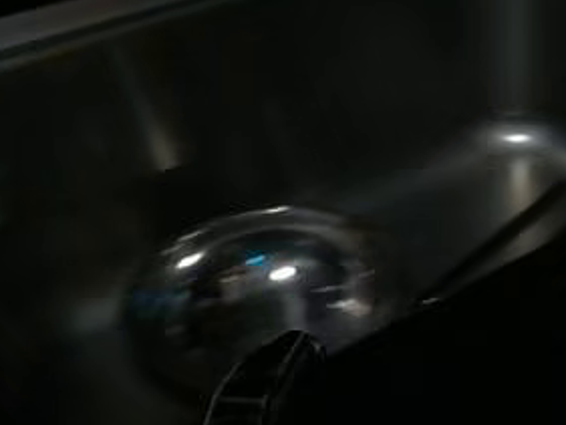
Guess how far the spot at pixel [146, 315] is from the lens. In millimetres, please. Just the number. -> 505
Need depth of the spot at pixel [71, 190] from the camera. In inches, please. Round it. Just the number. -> 22
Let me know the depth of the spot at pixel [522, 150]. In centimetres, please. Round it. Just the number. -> 65
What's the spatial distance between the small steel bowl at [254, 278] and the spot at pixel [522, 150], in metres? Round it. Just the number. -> 0.26
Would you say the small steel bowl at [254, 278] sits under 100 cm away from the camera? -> Yep
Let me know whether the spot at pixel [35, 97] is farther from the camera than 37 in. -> Nope
